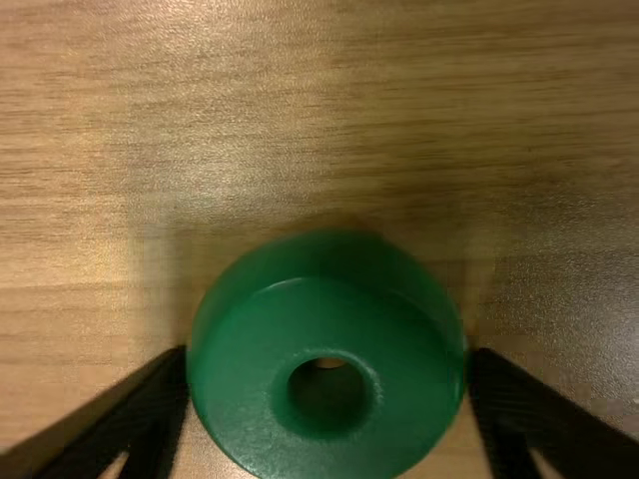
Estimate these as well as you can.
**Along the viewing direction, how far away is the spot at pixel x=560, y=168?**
about 3.1 inches

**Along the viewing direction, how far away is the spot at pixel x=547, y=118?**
about 3.0 inches

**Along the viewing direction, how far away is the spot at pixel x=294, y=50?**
about 2.8 inches

